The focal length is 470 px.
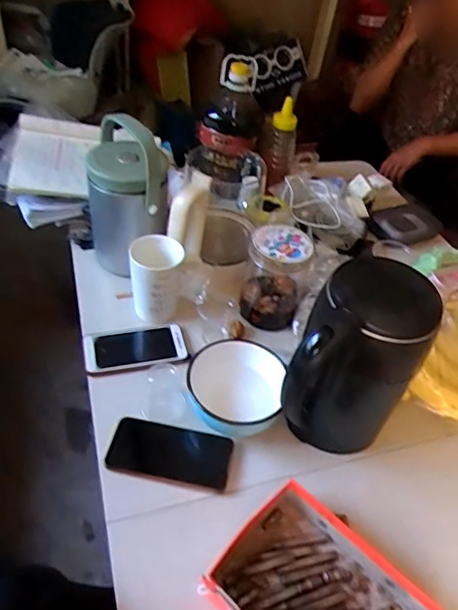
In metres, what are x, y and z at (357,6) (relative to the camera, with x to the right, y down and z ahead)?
(0.552, -1.280, 2.033)

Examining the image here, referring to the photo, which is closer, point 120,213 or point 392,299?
point 392,299

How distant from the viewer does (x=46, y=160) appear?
93.1 centimetres

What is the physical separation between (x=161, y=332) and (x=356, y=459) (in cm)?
34.7

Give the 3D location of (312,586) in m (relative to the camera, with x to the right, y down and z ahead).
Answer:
(0.091, 0.305, 0.513)

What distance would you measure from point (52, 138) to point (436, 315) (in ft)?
2.86

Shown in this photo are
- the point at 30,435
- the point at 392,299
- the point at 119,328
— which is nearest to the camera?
the point at 392,299

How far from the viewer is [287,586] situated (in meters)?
0.51

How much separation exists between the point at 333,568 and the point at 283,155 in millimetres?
806

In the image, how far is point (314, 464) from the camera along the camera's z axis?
63.0cm

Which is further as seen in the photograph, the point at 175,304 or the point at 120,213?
the point at 120,213

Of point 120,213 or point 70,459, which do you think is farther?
point 70,459

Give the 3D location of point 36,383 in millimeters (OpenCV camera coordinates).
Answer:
(-456, 187, 1125)

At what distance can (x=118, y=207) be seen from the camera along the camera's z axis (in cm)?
87.3

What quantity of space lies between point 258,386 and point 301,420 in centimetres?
11.3

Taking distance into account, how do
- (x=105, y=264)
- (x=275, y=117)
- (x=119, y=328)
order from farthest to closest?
(x=275, y=117) > (x=105, y=264) > (x=119, y=328)

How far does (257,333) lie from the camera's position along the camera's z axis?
0.79 metres

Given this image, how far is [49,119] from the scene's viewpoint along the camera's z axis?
1.01 m

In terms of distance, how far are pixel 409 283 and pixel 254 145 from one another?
592mm

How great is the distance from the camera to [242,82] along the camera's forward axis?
0.96 metres

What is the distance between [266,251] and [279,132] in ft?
1.30

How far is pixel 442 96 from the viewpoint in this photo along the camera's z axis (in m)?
1.36

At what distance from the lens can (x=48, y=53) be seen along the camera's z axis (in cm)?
200.4
